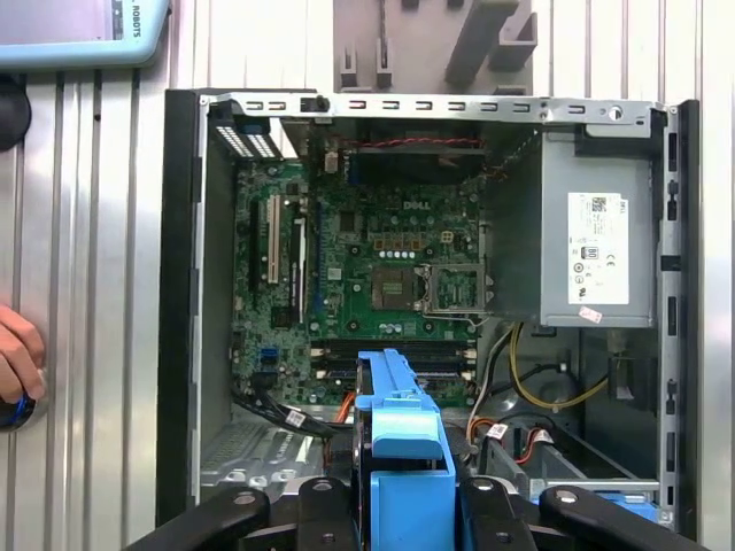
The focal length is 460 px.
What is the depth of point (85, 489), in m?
0.471
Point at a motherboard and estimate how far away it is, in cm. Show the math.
Location: (379, 276)
Edges: (234, 278), (487, 287)
Apparent size = √((487 − 234)² + (287 − 278)²) = 253 px
Physical size ≈ 24.6 cm
Distance from the camera = focal length × physical size ÷ apparent size = 460 × 24.6 ÷ 253 = 44.7 cm
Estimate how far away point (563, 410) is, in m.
0.454
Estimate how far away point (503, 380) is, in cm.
45.9
